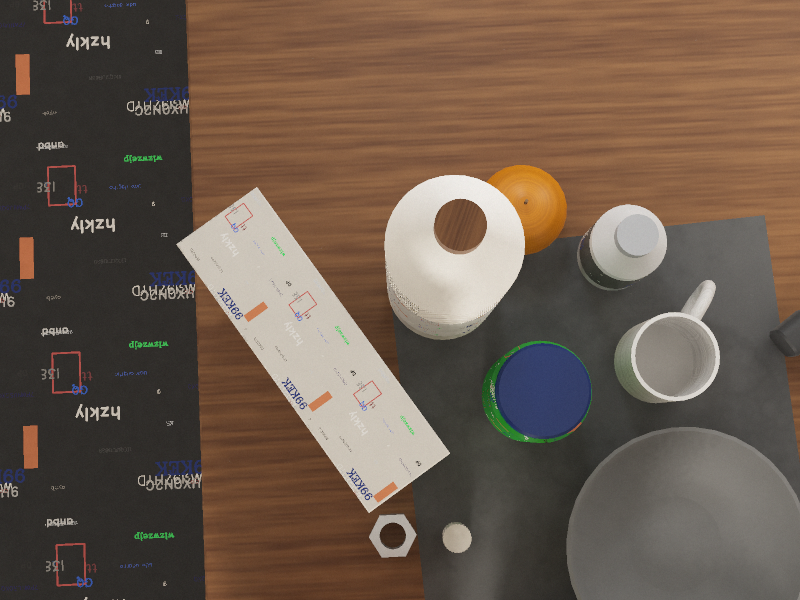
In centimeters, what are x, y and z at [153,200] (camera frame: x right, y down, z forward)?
(-37.4, -15.1, 202.8)

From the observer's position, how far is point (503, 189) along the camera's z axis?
39.94 inches

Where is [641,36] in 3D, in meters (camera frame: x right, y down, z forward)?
(0.197, -0.215, 1.088)

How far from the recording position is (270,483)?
41.41 inches

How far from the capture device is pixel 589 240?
3.286 feet

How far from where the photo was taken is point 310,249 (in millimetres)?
1070

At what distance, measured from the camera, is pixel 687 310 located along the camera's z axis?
1.042 metres

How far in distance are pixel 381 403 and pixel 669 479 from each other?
354 millimetres

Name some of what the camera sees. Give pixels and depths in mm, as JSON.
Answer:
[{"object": "cap", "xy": [456, 537], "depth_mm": 1022}, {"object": "bottle", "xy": [451, 255], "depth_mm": 777}]

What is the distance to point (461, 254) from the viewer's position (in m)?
0.772

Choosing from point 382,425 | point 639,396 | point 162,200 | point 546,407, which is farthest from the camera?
point 162,200

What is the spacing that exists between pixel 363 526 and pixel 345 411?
0.289 m

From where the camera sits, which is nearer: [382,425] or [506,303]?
[382,425]

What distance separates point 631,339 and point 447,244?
29.0 cm

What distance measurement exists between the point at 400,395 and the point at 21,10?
1.488 meters

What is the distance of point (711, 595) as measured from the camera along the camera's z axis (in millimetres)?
1038

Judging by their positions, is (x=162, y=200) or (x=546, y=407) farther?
(x=162, y=200)

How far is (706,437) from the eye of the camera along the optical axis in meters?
1.013
